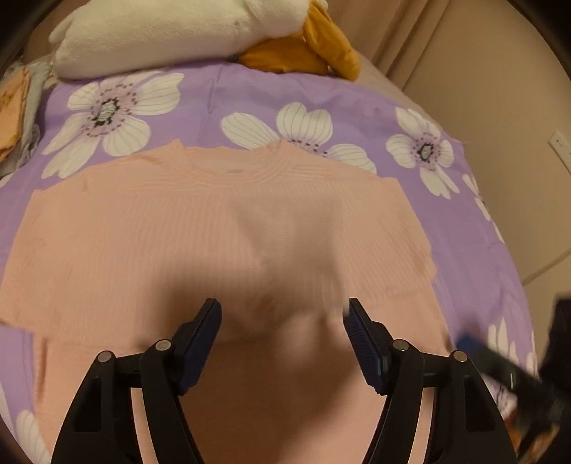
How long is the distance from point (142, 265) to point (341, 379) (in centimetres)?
16.5

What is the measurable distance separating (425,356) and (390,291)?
113 millimetres

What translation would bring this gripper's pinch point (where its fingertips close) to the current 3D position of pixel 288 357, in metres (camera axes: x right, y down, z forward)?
(0.003, 0.039, 0.001)

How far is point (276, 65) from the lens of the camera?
0.26 metres

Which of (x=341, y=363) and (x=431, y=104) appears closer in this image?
(x=341, y=363)

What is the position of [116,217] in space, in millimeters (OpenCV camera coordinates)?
(-146, -24, 150)

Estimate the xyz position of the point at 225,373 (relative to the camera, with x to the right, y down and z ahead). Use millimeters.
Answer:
(-37, 80, 116)

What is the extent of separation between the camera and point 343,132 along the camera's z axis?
12.29 inches

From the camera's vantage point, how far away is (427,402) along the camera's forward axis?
128 millimetres

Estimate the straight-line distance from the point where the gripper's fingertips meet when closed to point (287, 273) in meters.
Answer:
0.04

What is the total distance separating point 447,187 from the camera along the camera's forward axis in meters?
0.36

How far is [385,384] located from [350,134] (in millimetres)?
351

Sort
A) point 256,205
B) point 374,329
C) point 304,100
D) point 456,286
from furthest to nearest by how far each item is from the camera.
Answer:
point 304,100 > point 456,286 > point 256,205 > point 374,329

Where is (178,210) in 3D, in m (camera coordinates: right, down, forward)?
(-0.091, -0.030, 0.173)

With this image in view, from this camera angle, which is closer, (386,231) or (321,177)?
(386,231)

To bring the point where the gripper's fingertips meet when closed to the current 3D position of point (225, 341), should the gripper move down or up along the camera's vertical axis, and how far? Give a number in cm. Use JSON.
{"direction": "down", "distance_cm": 2.6}

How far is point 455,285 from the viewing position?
0.22 meters

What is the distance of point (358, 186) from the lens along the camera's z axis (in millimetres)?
253

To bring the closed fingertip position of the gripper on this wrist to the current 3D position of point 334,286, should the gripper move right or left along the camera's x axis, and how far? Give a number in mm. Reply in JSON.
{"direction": "right", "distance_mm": 39}

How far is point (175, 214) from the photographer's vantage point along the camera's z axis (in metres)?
0.17

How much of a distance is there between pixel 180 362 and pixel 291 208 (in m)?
0.17

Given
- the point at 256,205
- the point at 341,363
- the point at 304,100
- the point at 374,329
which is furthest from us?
the point at 304,100

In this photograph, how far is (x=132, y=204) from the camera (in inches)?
6.37

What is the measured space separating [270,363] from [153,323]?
81 millimetres

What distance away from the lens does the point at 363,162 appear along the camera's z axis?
0.29 metres

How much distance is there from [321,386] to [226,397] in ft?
0.21

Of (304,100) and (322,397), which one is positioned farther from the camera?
(304,100)
